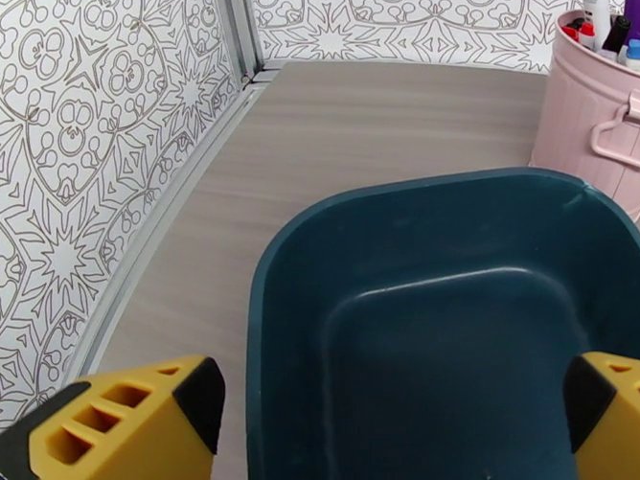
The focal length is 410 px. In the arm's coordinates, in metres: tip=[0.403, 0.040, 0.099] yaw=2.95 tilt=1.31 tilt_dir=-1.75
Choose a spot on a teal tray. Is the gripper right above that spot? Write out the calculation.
Teal tray: pixel (273, 296)
Spot straight below the gripper: (393, 454)
Gap right in the image ≈ -0.046 m
Gap up in the image ≈ 0.052 m
Image right, in the arm's axes = (cos(yaw), sin(yaw)) = (cos(2.95), sin(2.95)) = (-0.982, 0.190)
Image up, in the arm's axes = (-sin(yaw), cos(yaw)) = (-0.190, -0.982)
Move = gap right · image right + gap up · image up = -0.046 · (-0.982, 0.190) + 0.052 · (-0.190, -0.982) = (0.035, -0.060) m
Target = tip + move = (0.403, 0.040) + (0.035, -0.060) = (0.438, -0.020) m
Length of the move = √(0.035² + (-0.060)²) = 0.069 m
Lined up (within 0.02 m)? 0.069 ≥ 0.02, so no
